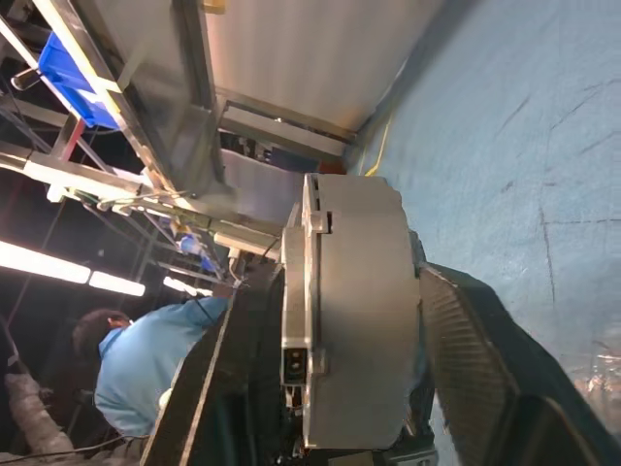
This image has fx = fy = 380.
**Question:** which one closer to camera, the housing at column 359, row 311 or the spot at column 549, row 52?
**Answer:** housing at column 359, row 311

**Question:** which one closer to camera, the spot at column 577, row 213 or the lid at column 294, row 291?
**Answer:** lid at column 294, row 291

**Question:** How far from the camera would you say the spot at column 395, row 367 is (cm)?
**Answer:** 9.4

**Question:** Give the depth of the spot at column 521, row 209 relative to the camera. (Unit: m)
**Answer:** 0.243

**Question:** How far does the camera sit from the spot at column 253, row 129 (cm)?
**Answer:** 113.4

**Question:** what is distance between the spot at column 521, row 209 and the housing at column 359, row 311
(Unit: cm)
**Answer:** 19.9

